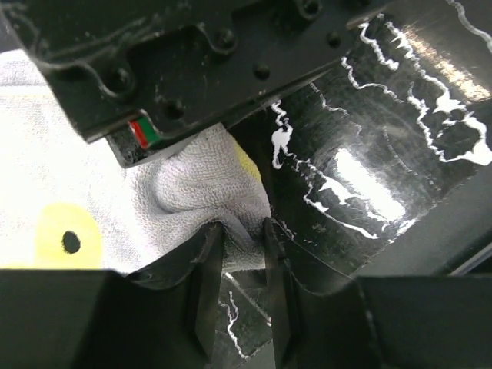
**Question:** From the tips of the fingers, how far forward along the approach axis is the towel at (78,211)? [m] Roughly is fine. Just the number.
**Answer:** 0.02

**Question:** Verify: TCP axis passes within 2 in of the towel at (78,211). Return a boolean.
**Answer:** False

